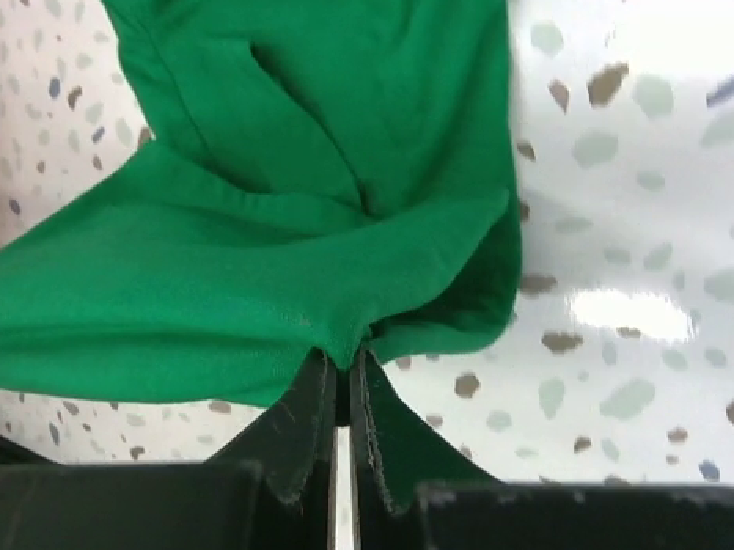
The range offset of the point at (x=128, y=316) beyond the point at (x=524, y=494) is 15.1 centimeters.
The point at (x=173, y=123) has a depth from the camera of 37.0 centimeters.
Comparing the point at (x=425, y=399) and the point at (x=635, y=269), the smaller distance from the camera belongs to the point at (x=635, y=269).
